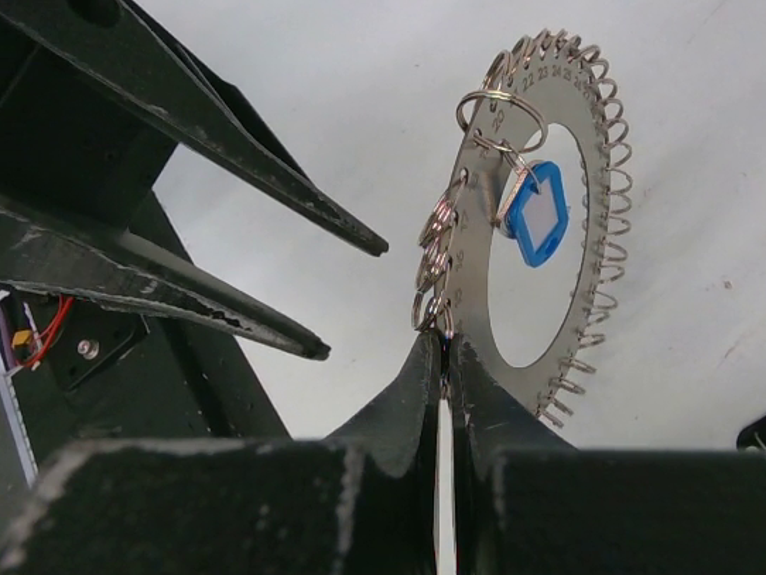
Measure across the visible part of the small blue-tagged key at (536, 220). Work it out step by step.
True size: about 2.8 cm
Edge pixels: (520, 251), (560, 176)
Size in pixels = sqrt((560 - 520)^2 + (251 - 176)^2) = 85 px
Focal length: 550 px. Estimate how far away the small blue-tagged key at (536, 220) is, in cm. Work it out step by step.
Depth = focal length * true size / size in pixels = 550 * 2.8 / 85 = 18.1 cm
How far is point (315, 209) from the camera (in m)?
0.134
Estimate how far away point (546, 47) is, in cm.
17.0
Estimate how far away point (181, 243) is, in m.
0.406
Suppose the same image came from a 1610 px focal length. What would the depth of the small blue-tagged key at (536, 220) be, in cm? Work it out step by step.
Depth = focal length * true size / size in pixels = 1610 * 2.8 / 85 = 53.0 cm
